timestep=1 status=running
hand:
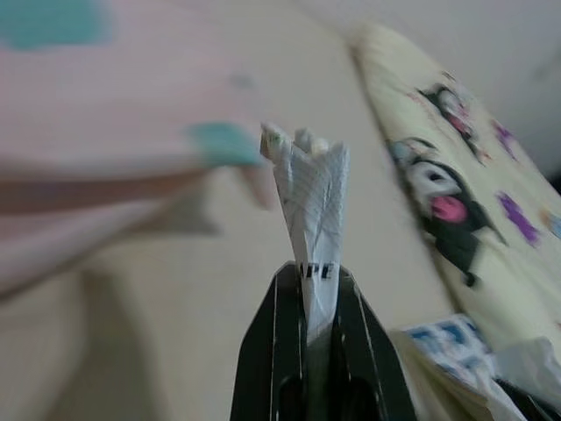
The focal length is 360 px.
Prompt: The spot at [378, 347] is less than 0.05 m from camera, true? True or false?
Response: false

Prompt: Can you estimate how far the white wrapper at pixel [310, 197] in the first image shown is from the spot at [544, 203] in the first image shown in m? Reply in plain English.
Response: Somewhere around 0.998 m.

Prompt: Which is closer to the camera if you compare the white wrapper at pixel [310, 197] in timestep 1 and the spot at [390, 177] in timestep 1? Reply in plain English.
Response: Pretty sure it's the white wrapper at pixel [310, 197] in timestep 1.

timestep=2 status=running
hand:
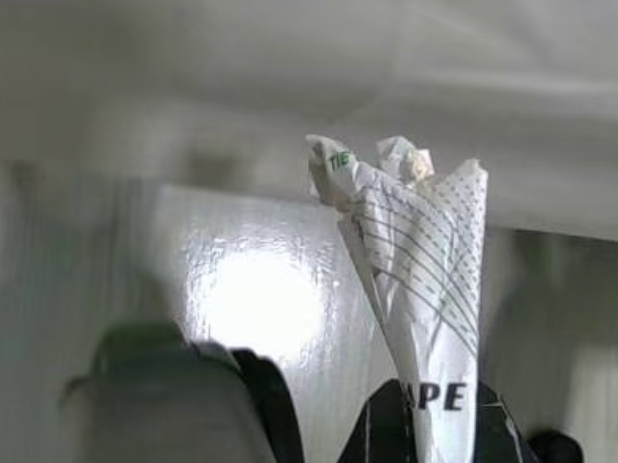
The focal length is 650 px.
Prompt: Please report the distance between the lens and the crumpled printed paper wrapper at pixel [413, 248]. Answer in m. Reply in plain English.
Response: Maybe 0.080 m.

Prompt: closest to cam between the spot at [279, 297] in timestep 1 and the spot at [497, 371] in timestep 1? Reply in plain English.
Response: The spot at [279, 297] in timestep 1, by the look of it.

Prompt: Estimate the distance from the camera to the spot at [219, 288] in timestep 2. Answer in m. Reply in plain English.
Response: Depth: 0.585 m.

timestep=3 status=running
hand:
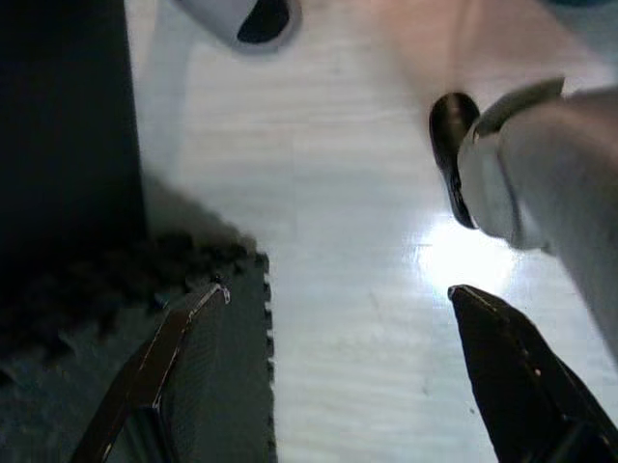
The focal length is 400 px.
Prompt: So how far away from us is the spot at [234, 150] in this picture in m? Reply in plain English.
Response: Roughly 0.625 m from the viewpoint.

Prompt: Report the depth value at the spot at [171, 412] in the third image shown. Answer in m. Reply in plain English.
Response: About 0.073 m from the camera.

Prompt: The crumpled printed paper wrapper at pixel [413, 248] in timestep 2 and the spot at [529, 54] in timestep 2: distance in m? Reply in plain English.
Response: They're about 0.115 m apart.

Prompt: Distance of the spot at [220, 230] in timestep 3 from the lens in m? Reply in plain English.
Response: Close to 0.659 m.

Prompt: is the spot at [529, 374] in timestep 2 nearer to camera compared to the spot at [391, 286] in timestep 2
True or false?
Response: false

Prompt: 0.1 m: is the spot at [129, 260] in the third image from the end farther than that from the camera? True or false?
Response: true

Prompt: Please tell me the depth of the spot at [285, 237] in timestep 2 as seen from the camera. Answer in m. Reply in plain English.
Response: The spot at [285, 237] in timestep 2 sits about 0.594 m away.

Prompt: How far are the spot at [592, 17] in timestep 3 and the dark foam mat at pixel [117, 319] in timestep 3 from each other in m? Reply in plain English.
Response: That's roughly 0.660 m.

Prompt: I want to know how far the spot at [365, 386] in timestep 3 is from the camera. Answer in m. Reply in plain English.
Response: Depth: 0.679 m.

